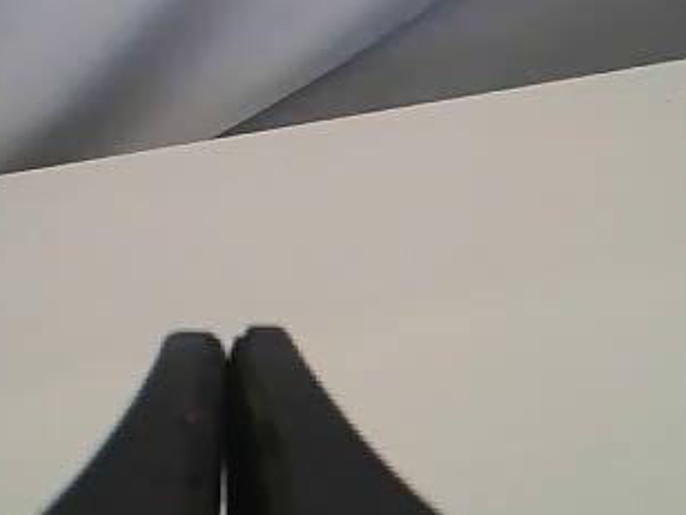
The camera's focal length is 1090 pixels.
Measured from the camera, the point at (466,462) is 0.421 m away.
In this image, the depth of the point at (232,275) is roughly 0.560 m.
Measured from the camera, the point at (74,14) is 0.922 m away.
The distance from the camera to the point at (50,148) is 0.988 m.
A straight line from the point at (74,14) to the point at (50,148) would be 0.134 m long.
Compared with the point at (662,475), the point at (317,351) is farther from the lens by 0.089 m.
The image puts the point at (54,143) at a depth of 0.985 m.
